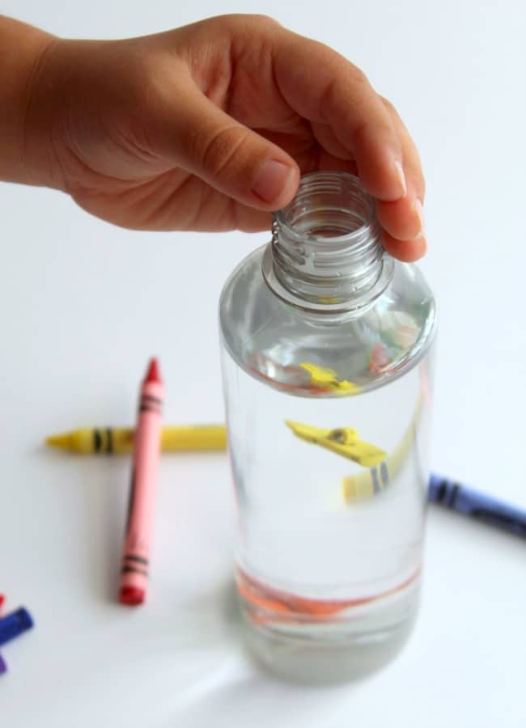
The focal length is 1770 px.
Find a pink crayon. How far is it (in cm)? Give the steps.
Pixel: (143, 490)
Edge pixels: (131, 604), (155, 359)
Apparent span = sqrt((155 - 131)**2 + (604 - 359)**2) = 246 px
True span ~ 8.1 cm
Depth = focal length * true span / apparent span = 1770 * 8.1 / 246 = 58.3 cm
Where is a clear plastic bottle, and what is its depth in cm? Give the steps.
Pixel: (329, 435)
Edge pixels: (325, 172), (329, 678)
Apparent span = sqrt((329 - 325)**2 + (678 - 172)**2) = 506 px
True span ~ 15.1 cm
Depth = focal length * true span / apparent span = 1770 * 15.1 / 506 = 52.8 cm
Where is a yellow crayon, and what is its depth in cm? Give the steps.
Pixel: (126, 439)
Edge pixels: (45, 441), (225, 436)
Apparent span = sqrt((225 - 45)**2 + (441 - 436)**2) = 180 px
True span ~ 6.1 cm
Depth = focal length * true span / apparent span = 1770 * 6.1 / 180 = 60.0 cm
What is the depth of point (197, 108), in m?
0.486
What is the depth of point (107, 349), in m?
0.638
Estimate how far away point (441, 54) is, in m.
0.739
